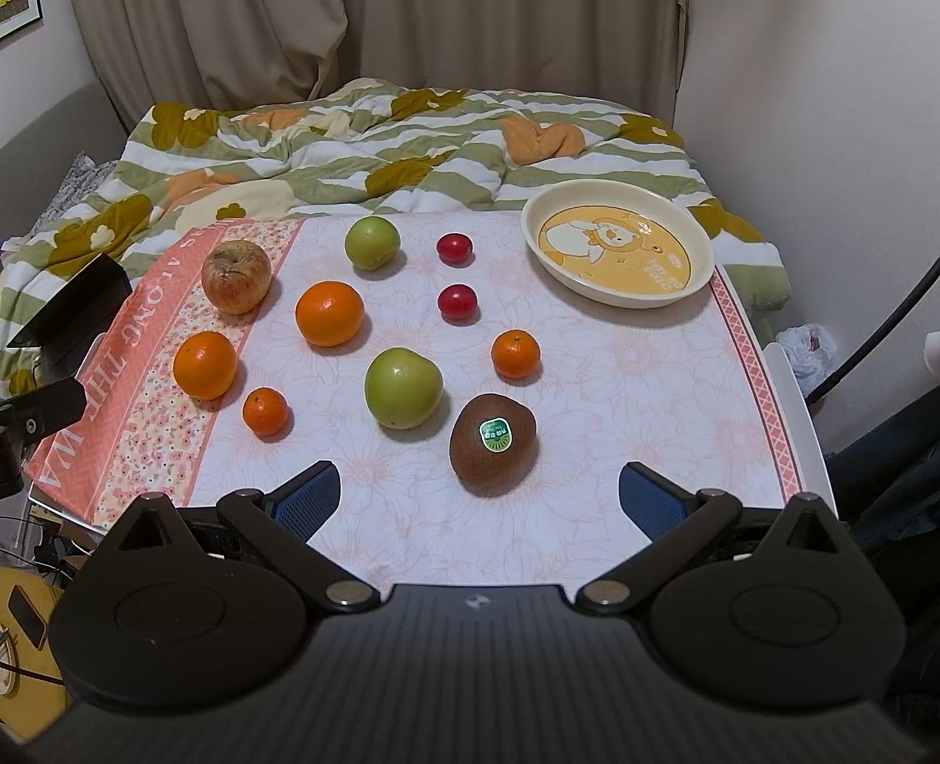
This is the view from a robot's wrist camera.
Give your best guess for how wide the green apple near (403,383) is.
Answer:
roughly 5.4 cm
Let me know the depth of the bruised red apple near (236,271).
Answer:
Around 35.0 cm.
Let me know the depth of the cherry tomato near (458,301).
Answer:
The camera is 36.7 cm from the cherry tomato near (458,301).
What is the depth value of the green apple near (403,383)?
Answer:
The depth is 28.7 cm.
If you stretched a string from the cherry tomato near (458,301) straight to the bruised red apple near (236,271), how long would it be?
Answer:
roughly 20.5 cm
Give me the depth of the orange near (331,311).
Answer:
Approximately 34.0 cm.
